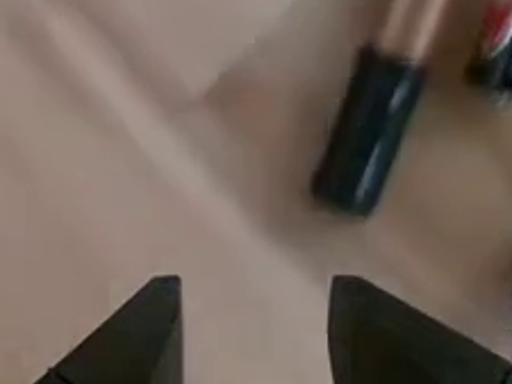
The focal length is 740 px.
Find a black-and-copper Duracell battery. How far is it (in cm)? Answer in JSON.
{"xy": [387, 85], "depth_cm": 13.7}
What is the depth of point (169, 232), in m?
0.17
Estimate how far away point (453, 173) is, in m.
0.14
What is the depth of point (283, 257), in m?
0.16
